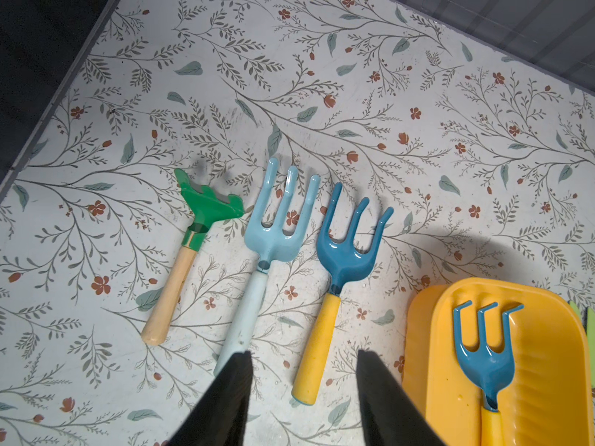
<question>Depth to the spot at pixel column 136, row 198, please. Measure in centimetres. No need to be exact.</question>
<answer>27</answer>
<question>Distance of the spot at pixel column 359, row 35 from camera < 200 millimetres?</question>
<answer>Nope.</answer>
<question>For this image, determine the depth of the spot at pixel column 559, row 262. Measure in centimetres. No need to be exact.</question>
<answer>32</answer>
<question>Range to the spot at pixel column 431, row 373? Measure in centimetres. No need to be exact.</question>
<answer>22</answer>
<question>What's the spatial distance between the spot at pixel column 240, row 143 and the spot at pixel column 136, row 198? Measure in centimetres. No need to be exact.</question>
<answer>13</answer>
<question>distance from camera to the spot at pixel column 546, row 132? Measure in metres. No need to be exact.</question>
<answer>0.35</answer>
